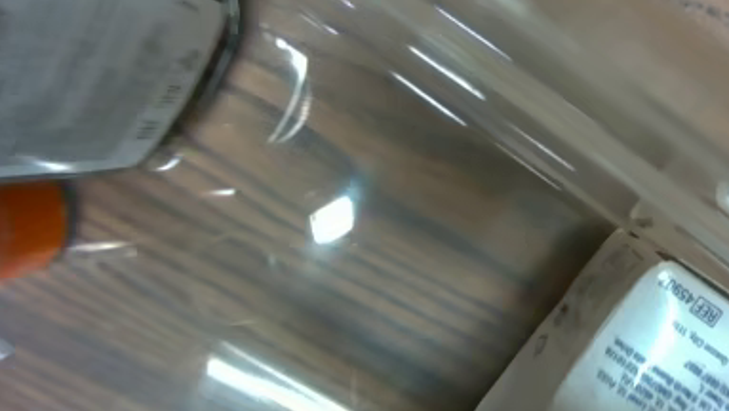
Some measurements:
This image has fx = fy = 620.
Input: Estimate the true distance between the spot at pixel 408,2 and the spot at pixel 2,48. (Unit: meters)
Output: 0.076 m
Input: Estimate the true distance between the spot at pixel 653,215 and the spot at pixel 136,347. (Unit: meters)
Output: 0.120 m
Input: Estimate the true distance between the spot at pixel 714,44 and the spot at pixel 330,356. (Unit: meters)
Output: 0.105 m
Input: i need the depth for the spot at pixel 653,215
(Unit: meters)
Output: 0.126 m
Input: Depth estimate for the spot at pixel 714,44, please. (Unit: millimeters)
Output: 120 mm
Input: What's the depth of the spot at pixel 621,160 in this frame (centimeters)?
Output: 12.5 cm
